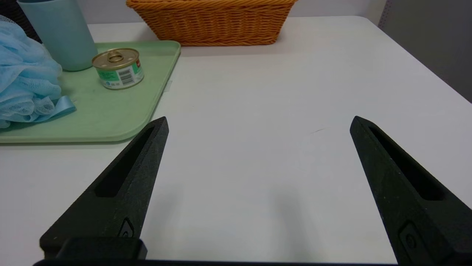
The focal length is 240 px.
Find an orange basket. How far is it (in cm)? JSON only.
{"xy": [195, 22], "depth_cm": 41.4}
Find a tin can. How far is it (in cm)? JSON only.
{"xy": [117, 64], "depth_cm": 32.6}
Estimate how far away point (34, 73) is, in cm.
27.2
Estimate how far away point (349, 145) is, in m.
0.246
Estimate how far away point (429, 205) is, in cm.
6.9
